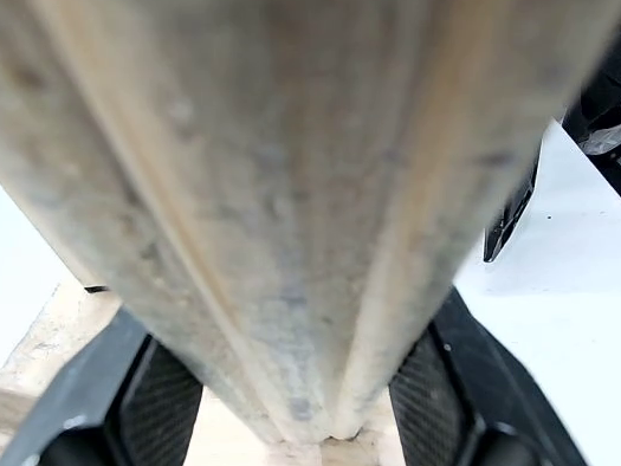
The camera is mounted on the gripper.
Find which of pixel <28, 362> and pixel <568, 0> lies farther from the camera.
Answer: Pixel <28, 362>.
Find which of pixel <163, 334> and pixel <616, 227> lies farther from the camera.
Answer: Pixel <616, 227>.
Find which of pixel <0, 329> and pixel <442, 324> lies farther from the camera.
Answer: Pixel <0, 329>.
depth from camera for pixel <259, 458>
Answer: 0.119m.
